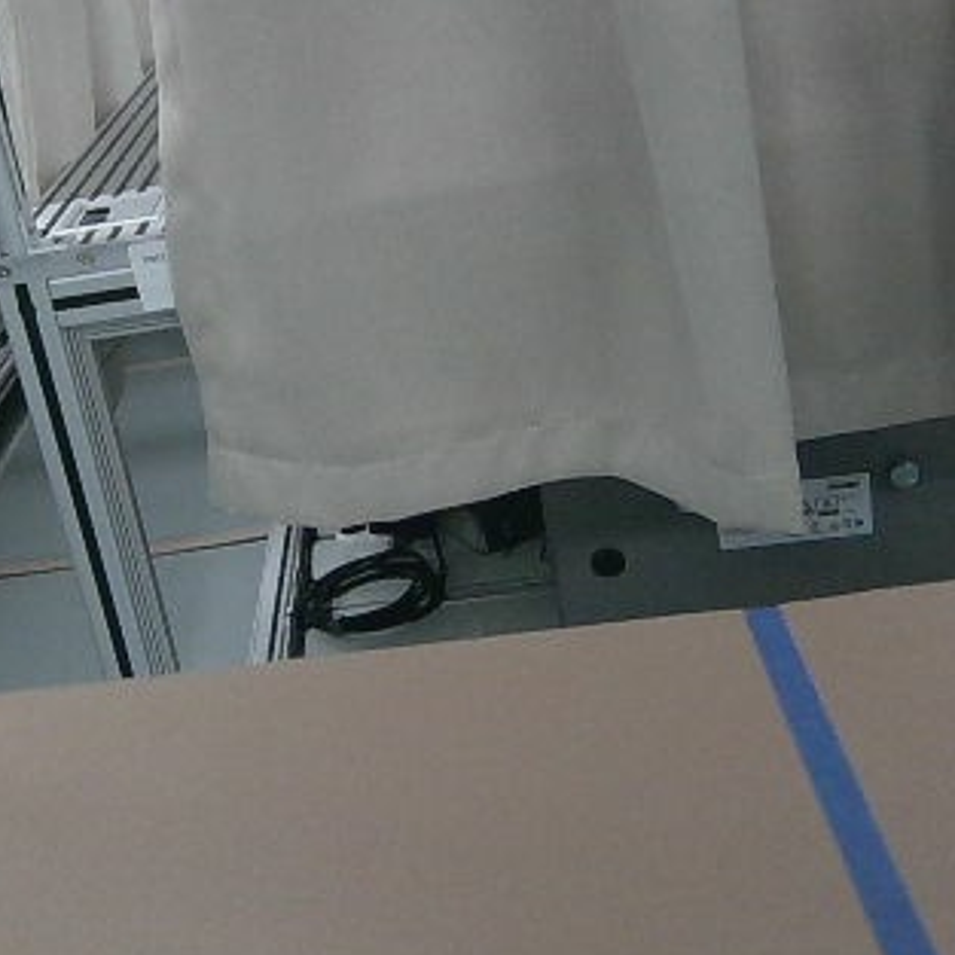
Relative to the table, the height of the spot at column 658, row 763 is 0.000 m.
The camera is 0.228 m above the table.
